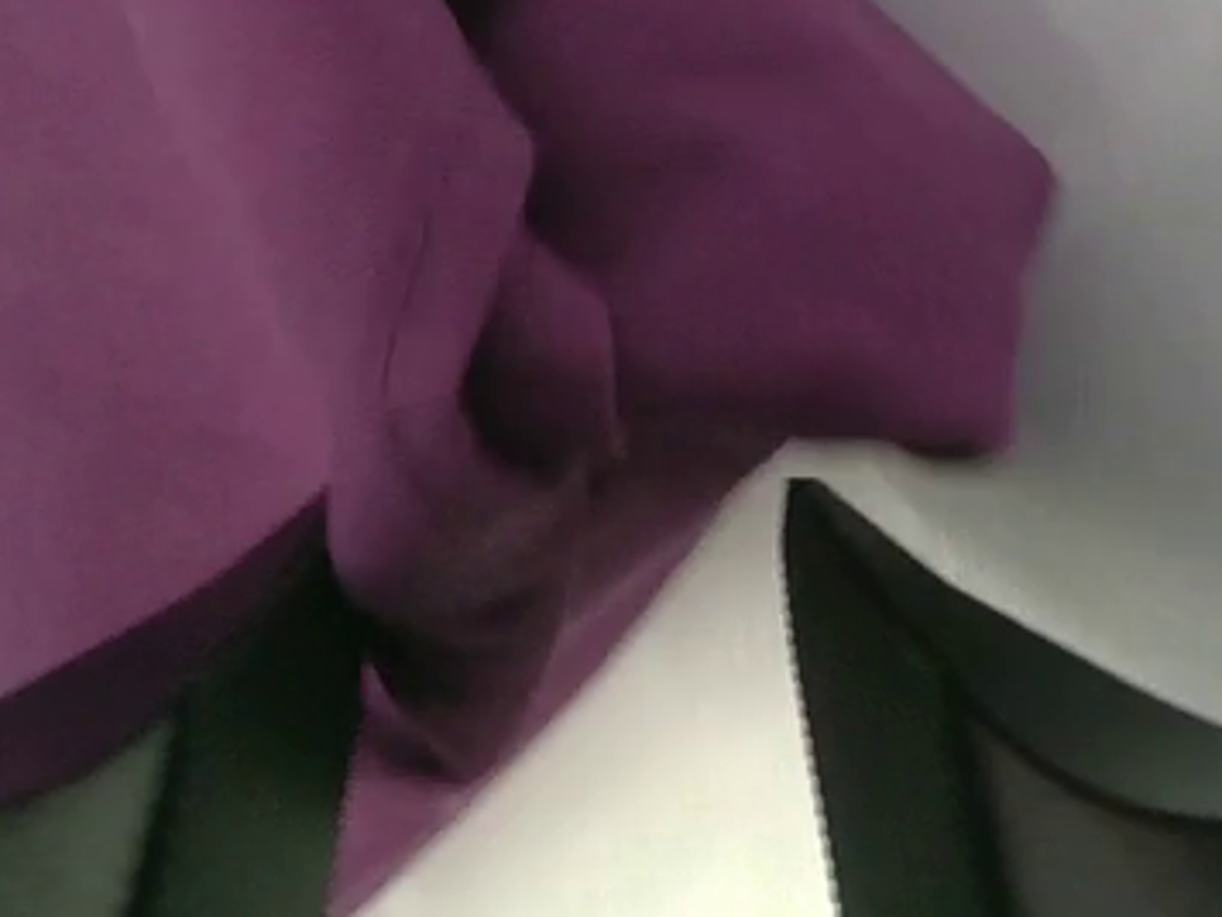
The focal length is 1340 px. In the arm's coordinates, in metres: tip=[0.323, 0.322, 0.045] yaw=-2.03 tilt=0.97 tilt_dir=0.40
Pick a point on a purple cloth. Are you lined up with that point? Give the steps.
Purple cloth: at (327, 80)
Going straight down, the gripper lands at: (582, 515)
Offset right in the image: about -0.018 m
Offset up in the image: about 0.048 m
Image right, in the arm's axes = (cos(yaw), sin(yaw)) = (cos(-2.03), sin(-2.03)) = (-0.443, -0.896)
Image up, in the arm's axes = (-sin(yaw), cos(yaw)) = (0.896, -0.443)
Move = offset right * image right + offset up * image up = -0.018 * (-0.443, -0.896) + 0.048 * (0.896, -0.443) = (0.051, -0.005) m
Goal = tip + move = (0.323, 0.322) + (0.051, -0.005) = (0.374, 0.317) m
Distance to move = sqrt(0.051^2 + (-0.005)^2) = 0.051 m
Lined up (within 0.02 m)? 0.051 >= 0.02, so no
